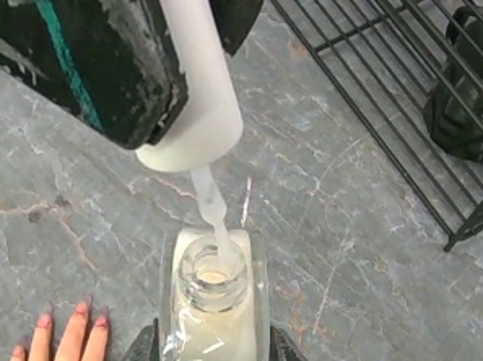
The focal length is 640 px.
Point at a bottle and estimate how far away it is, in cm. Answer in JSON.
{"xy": [217, 303], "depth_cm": 12.4}
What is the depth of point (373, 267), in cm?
51.0
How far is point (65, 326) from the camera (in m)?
0.506
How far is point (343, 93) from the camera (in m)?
0.558
